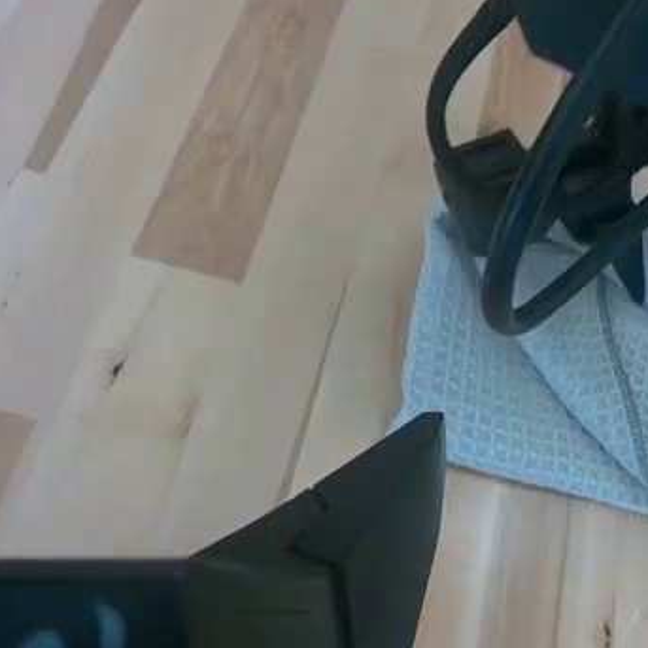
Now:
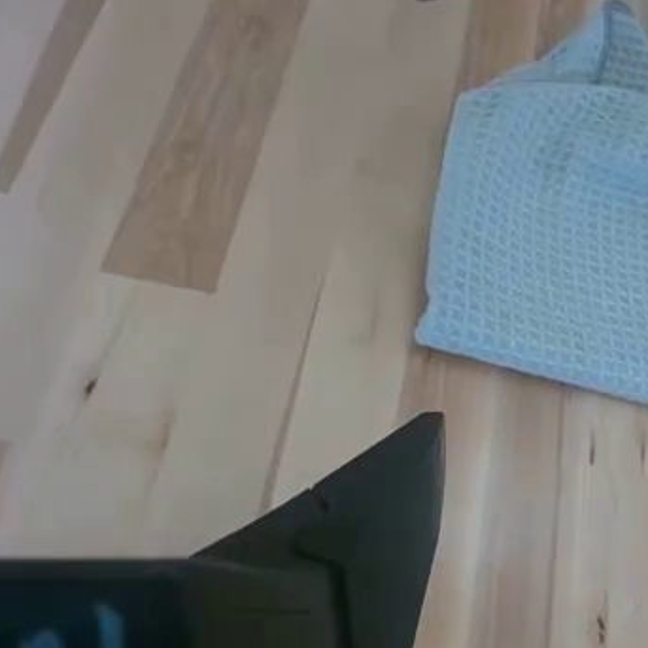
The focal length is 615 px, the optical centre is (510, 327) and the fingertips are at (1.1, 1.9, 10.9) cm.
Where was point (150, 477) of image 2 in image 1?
[172, 465]
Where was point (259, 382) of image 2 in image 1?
[281, 377]
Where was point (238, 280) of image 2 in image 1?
[265, 271]
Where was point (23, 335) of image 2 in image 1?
[53, 314]
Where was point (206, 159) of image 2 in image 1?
[239, 151]
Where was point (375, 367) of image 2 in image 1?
[394, 367]
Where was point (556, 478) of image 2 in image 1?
[565, 488]
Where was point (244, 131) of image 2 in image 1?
[277, 125]
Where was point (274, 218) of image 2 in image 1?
[303, 212]
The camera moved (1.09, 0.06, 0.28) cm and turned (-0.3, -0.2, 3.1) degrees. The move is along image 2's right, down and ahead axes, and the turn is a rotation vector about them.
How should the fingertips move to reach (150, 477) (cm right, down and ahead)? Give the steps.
Same point in image 1: (172, 465)
Lens distortion: small
With the camera's turn undone = (172, 465) rotated by (0.3, 0.2, -3.1) degrees = (183, 479)
Parallax in x = 183 - 150 = 33 px
Pixels from centre = 183 - 510 = -327 px
Depth = (focal length * move right - pixels from centre * move ahead) / parallax = (615 * 1.09 - (-327) * 0.28) / 33 = (670.35 - (-91.56)) / 33 = 761.91 / 33 = 23.1 cm
Right of the camera ≈ -13.7 cm
Down from the camera ≈ 5.7 cm
From the fingertips = (right, down, depth) - fingertips = (-13.7, 5.7, 23.1) - (1.1, 1.9, 10.9) = (-14.8, 3.8, 12.2) cm
Between the fingers? no
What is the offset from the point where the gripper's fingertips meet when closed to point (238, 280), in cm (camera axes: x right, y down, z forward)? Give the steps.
Same point in image 1: (265, 271)
Lens distortion: small
With the camera's turn undone = (265, 271) rotated by (0.3, 0.2, -3.1) degrees = (265, 281)
Parallax in x = 265 - 238 = 27 px
Pixels from centre = 265 - 510 = -245 px
Depth = (focal length * move right - pixels from centre * move ahead) / parallax = (615 * 1.09 - (-245) * 0.28) / 27 = (670.35 - (-68.6)) / 27 = 738.95 / 27 = 27.4 cm
Right of the camera = (x - centre x) * depth / focal length = (238 - 510) * 27.4 / 615 = -12.1 cm
Down from the camera = (y - centre y) * depth / focal length = (280 - 327) * 27.4 / 615 = -2.1 cm
From the fingertips = (right, down, depth) - fingertips = (-12.1, -2.1, 27.4) - (1.1, 1.9, 10.9) = (-13.2, -4.0, 16.5) cm
Between the fingers? no
